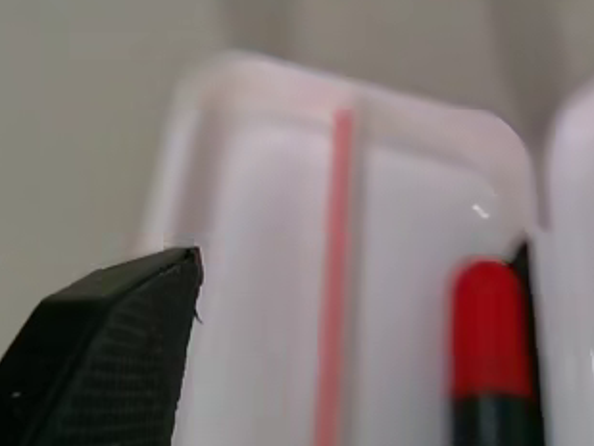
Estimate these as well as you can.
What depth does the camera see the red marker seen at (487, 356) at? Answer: 16.1 centimetres
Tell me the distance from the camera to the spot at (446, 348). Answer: 17.6 centimetres
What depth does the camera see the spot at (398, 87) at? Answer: 20.9 centimetres
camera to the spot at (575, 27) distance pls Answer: 24.1 centimetres
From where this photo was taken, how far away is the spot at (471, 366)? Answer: 16.1 centimetres
